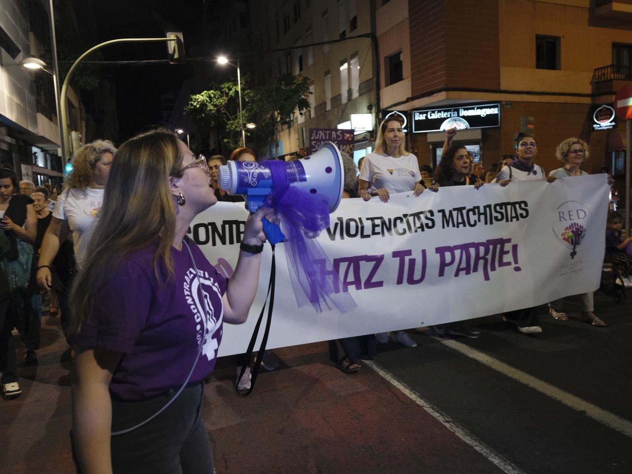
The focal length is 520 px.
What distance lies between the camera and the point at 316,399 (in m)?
3.82

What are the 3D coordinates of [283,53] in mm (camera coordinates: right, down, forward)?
(-2266, -12681, 35653)

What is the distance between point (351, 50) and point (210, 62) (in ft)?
143

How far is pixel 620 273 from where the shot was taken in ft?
20.2

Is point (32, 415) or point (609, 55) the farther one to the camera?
point (609, 55)

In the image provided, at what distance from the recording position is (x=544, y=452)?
9.55 feet

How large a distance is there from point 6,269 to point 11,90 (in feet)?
46.1

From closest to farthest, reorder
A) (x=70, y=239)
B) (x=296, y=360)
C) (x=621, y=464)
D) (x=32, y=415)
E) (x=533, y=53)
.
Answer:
(x=621, y=464) < (x=32, y=415) < (x=296, y=360) < (x=70, y=239) < (x=533, y=53)

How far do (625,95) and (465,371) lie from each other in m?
6.19

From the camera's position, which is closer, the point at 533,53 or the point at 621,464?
the point at 621,464

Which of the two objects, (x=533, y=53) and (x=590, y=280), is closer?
(x=590, y=280)

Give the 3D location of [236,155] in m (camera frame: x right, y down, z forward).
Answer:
(-0.76, -0.78, 4.97)

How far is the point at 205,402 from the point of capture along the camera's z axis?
12.8ft

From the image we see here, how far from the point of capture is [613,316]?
5655mm

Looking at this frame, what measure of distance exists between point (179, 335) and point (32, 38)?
23.8 m

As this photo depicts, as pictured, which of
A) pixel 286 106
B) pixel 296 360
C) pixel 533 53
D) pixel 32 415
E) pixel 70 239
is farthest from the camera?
pixel 286 106

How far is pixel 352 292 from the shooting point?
4325 mm

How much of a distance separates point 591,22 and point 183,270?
23.0 metres

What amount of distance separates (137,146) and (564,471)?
8.72 feet

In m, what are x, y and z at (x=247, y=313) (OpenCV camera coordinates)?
(-0.24, 0.27, 1.86)

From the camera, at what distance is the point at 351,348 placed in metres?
4.37

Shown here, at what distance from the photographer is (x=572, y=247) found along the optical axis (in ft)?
17.2

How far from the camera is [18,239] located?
541 centimetres
